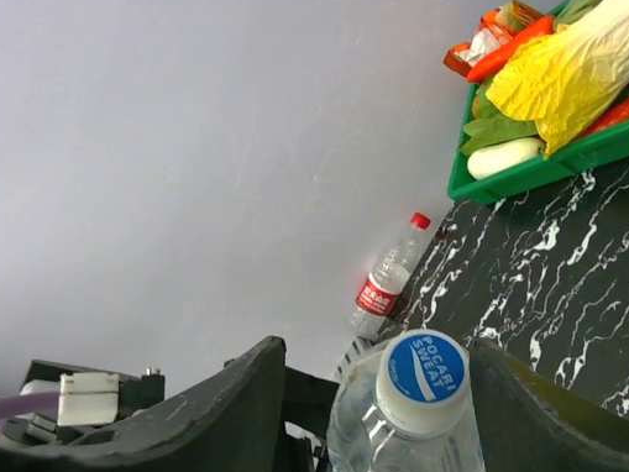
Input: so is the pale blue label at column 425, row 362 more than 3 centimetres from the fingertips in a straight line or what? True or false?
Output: false
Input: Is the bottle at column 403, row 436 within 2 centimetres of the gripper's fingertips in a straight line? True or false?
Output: false
